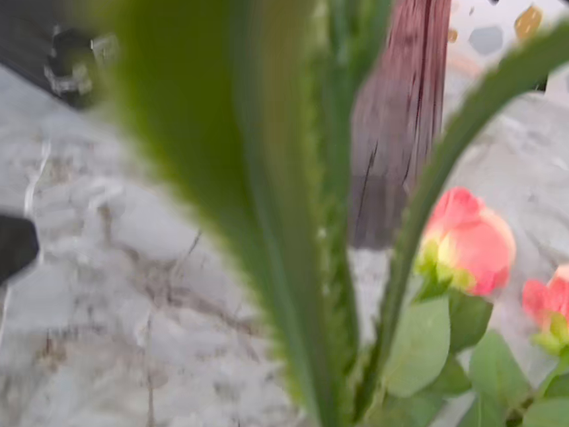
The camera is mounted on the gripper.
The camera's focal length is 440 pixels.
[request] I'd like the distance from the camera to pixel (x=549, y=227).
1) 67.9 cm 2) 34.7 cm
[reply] 2
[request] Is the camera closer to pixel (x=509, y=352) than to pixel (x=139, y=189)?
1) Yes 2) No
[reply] 1
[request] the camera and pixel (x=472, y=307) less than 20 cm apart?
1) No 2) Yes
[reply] 1
